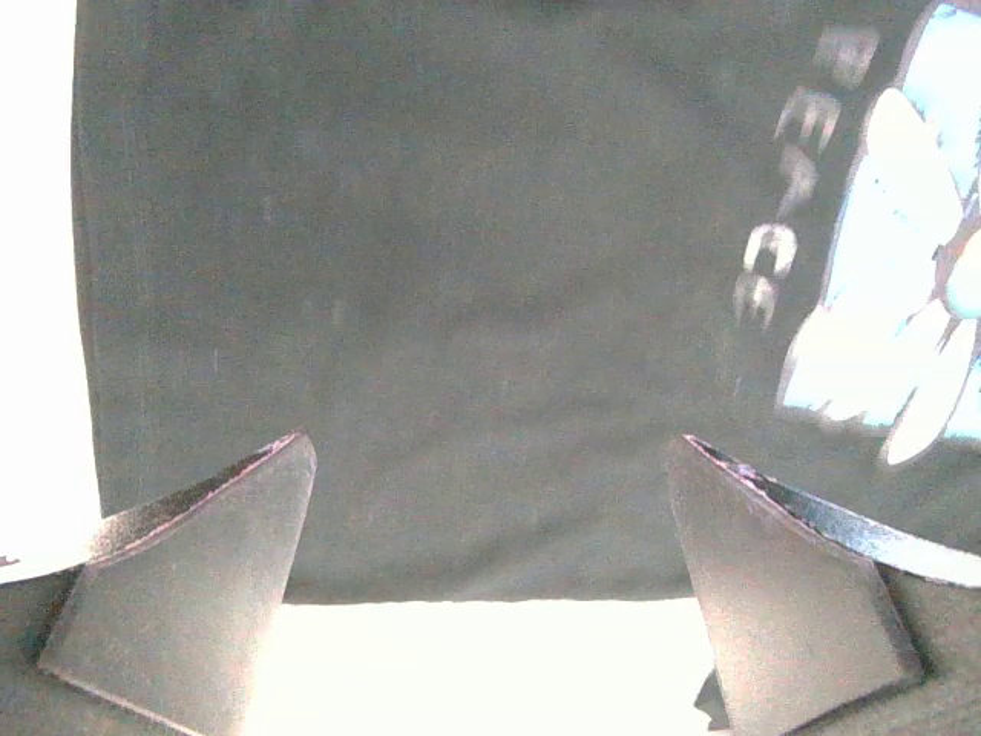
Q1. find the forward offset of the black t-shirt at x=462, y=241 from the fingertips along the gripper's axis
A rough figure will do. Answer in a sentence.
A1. The approach-axis offset between the TCP and the black t-shirt at x=462, y=241 is 13 centimetres.

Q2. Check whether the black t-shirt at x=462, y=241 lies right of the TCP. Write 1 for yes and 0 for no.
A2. 0

